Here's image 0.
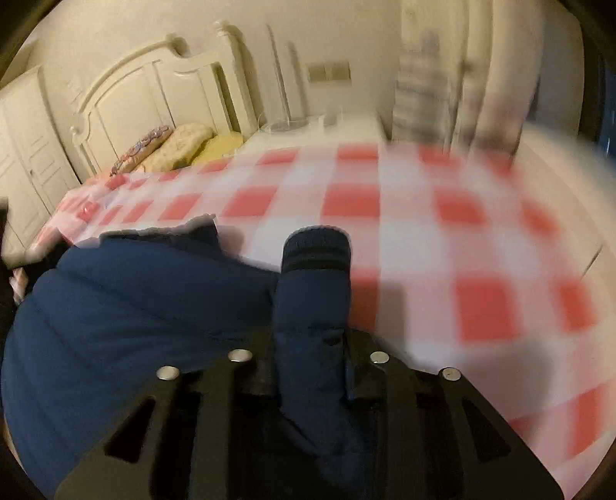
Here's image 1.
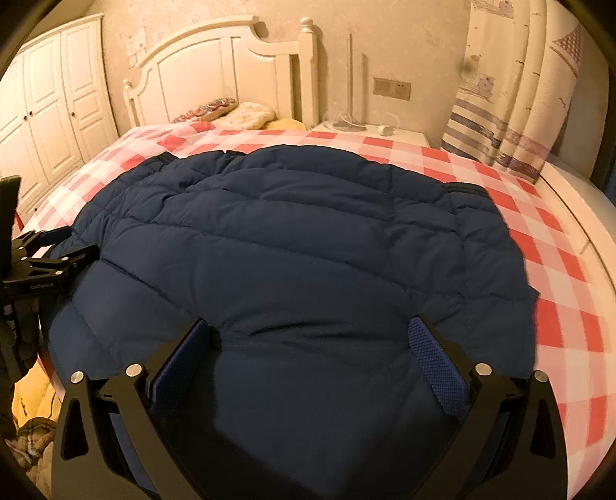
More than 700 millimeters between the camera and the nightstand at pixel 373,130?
Yes
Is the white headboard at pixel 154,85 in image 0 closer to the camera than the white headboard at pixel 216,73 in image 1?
Yes
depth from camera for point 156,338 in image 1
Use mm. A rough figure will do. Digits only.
102
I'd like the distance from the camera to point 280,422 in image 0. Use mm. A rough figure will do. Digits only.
72
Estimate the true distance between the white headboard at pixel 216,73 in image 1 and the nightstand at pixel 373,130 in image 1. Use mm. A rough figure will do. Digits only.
926
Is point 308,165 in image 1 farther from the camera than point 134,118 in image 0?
No
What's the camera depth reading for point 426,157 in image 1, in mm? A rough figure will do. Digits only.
367
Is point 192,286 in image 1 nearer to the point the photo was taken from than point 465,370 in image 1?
No
